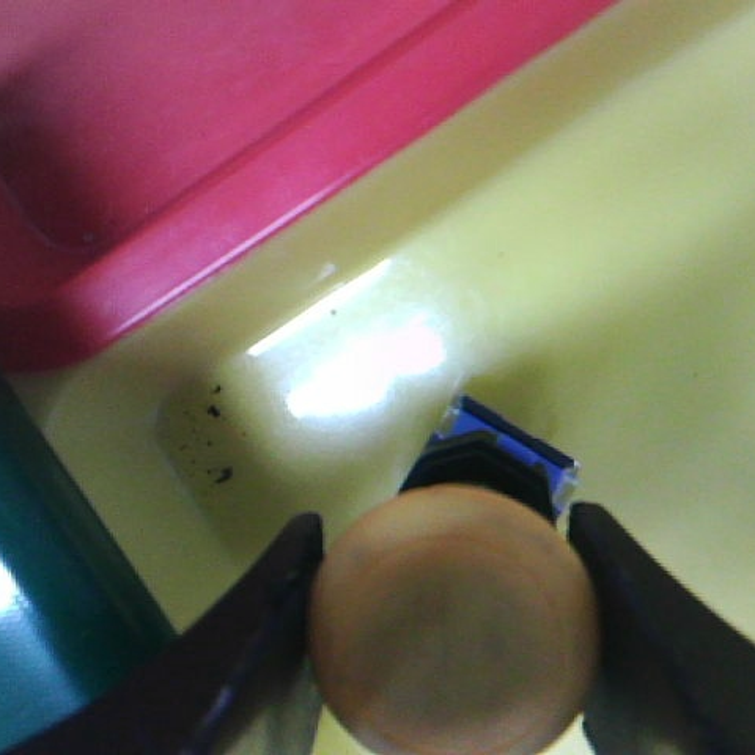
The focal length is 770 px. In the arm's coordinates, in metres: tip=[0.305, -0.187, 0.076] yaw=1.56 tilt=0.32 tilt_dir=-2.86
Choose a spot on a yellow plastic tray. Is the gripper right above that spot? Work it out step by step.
Yellow plastic tray: at (669, 247)
Where the gripper would land: (462, 571)
Offset right in the image ≈ 0.041 m
Offset up in the image ≈ 0.052 m
Image right, in the arm's axes = (cos(yaw), sin(yaw)) = (cos(1.56), sin(1.56)) = (0.011, 1.000)
Image up, in the arm's axes = (-sin(yaw), cos(yaw)) = (-1.000, 0.011)
Move = offset right × image right + offset up × image up = 0.041 × (0.011, 1.000) + 0.052 × (-1.000, 0.011) = (-0.052, 0.042) m
Goal = tip + move = (0.305, -0.187) + (-0.052, 0.042) = (0.253, -0.145) m
Length of the move = √((-0.052)² + 0.042²) = 0.067 m
Lined up (within 0.02 m)? 0.067 ≥ 0.02, so no
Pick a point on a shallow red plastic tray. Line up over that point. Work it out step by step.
Shallow red plastic tray: at (134, 140)
Where the gripper would land: (462, 571)
Offset right in the image ≈ -0.078 m
Offset up in the image ≈ 0.079 m
Image right, in the arm's axes = (cos(yaw), sin(yaw)) = (cos(1.56), sin(1.56)) = (0.011, 1.000)
Image up, in the arm's axes = (-sin(yaw), cos(yaw)) = (-1.000, 0.011)
Move = offset right × image right + offset up × image up = -0.078 × (0.011, 1.000) + 0.079 × (-1.000, 0.011) = (-0.080, -0.077) m
Goal = tip + move = (0.305, -0.187) + (-0.080, -0.077) = (0.225, -0.264) m
Length of the move = √((-0.080)² + (-0.077)²) = 0.111 m
Lined up already (within 0.02 m)? 0.111 ≥ 0.02, so no
